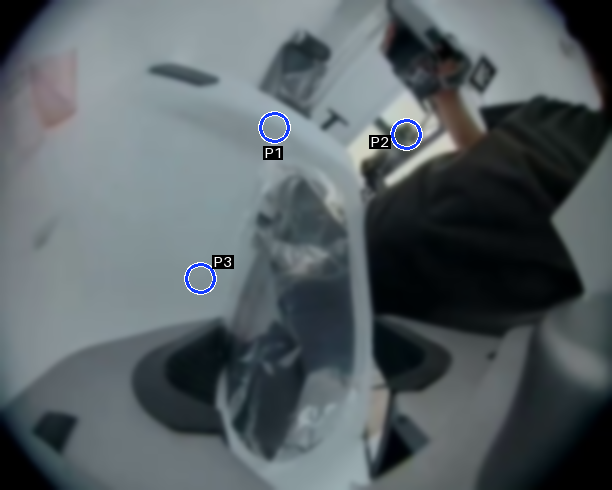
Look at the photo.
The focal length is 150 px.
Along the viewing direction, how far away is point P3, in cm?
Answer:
9.0
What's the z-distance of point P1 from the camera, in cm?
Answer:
25.0
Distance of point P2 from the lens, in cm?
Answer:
153.7
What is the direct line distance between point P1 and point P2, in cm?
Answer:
227.2
